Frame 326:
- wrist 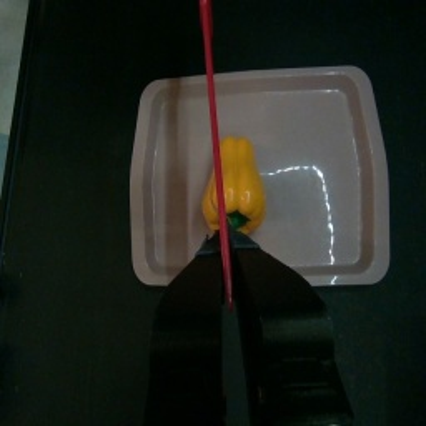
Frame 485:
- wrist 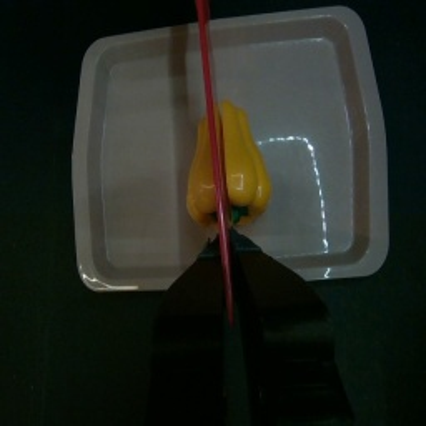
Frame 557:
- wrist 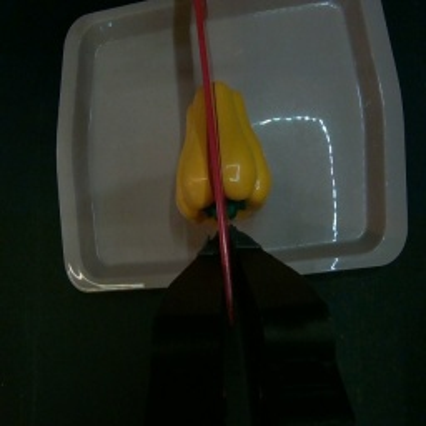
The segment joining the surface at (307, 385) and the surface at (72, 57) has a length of 8.8 in.
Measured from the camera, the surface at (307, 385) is 2.7 in away.
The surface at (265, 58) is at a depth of 7.6 in.
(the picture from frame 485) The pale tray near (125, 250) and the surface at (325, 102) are 7.0 in apart.
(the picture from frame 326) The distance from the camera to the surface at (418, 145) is 9.6 in.
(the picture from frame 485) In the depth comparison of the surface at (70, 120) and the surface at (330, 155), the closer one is the surface at (330, 155).
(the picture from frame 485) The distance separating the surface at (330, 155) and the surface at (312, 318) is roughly 5.9 in.
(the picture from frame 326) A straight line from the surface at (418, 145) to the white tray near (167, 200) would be 9.5 in long.
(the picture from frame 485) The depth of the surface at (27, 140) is 9.1 in.
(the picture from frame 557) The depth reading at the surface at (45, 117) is 8.2 in.
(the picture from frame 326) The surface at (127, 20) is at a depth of 12.4 in.
